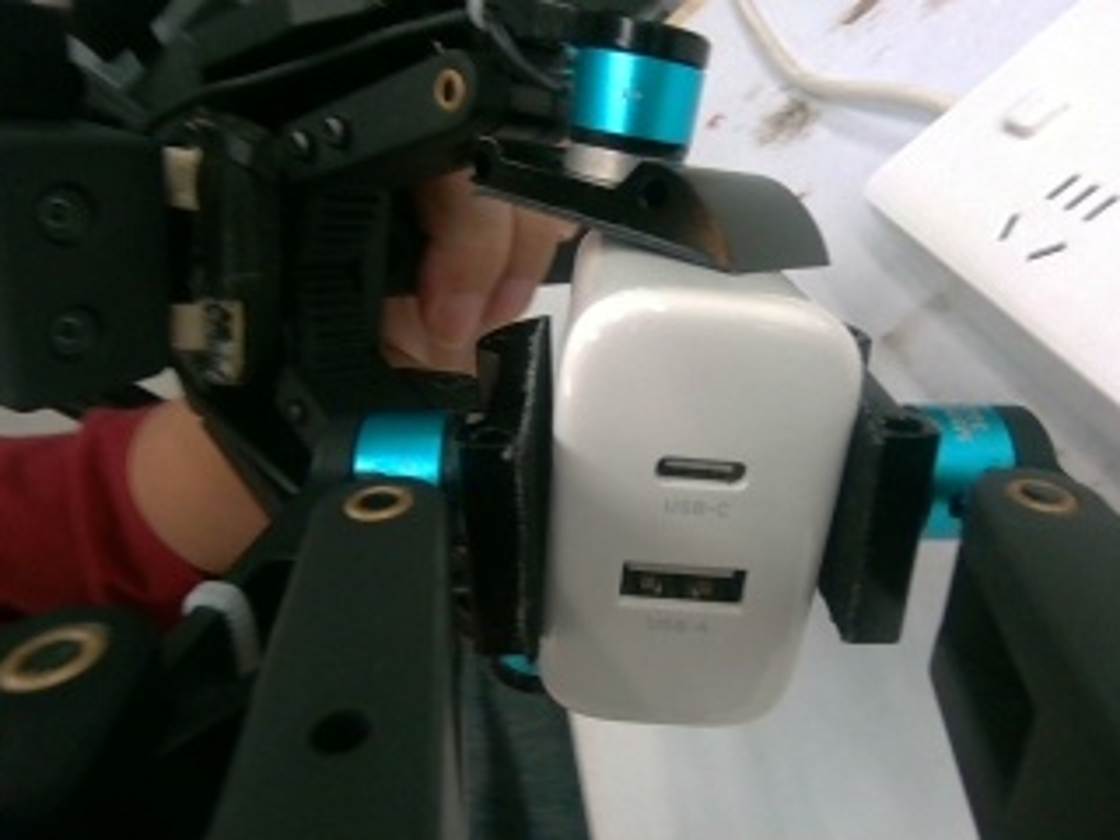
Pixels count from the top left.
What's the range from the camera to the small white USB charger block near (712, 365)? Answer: 85 mm
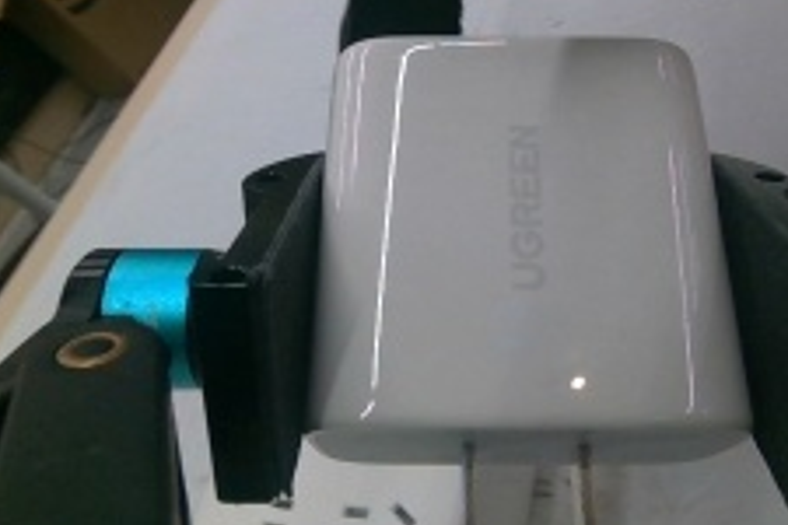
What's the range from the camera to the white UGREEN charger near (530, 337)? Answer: 88 mm
